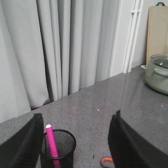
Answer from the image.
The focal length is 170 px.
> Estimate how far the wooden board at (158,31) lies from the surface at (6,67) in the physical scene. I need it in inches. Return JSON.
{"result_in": 40.1}
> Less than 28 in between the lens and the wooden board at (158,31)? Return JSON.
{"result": false}
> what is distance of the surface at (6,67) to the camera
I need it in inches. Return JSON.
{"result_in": 19.9}
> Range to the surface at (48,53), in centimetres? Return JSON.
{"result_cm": 62.9}
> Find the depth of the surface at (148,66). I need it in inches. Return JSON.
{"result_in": 34.6}
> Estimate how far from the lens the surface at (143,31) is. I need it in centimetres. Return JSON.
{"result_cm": 107.2}
